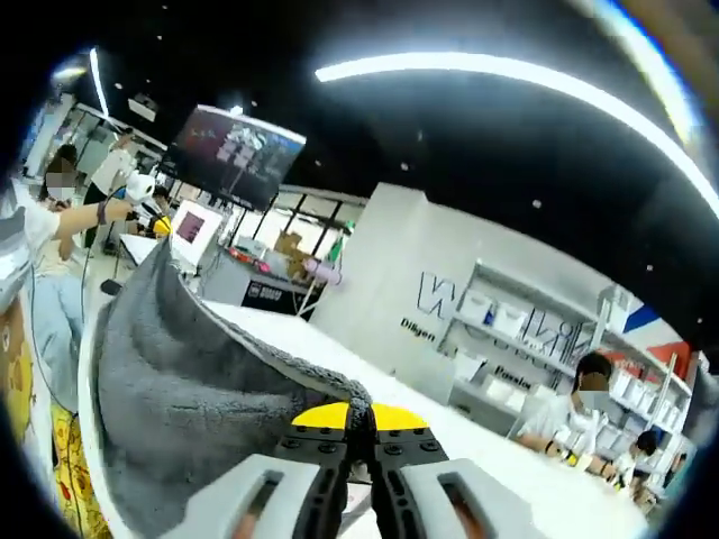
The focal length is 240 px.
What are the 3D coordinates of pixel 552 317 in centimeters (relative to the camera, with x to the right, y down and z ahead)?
(216.9, 31.1, 205.3)

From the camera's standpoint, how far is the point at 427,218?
2969 millimetres

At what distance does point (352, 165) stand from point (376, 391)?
3224 millimetres

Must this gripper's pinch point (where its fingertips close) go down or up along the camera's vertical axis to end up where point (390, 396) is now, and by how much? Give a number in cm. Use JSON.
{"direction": "down", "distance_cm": 37.5}

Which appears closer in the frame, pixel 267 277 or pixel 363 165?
pixel 267 277

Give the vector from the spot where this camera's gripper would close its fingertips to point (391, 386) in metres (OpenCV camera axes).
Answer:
(0.123, 0.381, 0.875)

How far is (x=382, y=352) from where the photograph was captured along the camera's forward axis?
2885 mm

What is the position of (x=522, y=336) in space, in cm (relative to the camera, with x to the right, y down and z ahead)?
(180.2, 51.9, 217.7)

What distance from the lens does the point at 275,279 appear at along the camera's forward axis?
263.4cm

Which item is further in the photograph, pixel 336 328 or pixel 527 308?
pixel 336 328

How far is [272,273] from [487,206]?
274.8cm

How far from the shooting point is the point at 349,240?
3152 mm

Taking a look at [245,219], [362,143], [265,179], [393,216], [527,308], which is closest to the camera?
[265,179]

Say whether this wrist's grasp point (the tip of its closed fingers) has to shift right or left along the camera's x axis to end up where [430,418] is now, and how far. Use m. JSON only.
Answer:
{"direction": "right", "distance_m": 0.262}

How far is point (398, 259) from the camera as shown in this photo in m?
2.888

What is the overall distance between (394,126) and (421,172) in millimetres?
733

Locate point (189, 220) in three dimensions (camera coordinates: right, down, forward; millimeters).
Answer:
(-723, -291, 774)

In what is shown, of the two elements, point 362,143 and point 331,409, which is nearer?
point 331,409

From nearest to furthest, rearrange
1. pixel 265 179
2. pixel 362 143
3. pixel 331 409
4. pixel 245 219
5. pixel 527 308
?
pixel 331 409 < pixel 265 179 < pixel 527 308 < pixel 362 143 < pixel 245 219

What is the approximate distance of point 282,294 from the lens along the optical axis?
2.784 meters

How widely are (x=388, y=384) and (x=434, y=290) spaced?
6.386 feet

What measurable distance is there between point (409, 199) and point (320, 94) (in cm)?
176.3

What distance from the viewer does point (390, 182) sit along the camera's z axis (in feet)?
10.385

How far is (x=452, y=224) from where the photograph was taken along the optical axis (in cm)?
282.8

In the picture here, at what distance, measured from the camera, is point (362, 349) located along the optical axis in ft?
9.839

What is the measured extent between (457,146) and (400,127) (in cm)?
62.7

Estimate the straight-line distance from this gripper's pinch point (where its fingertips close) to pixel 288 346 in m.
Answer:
0.862
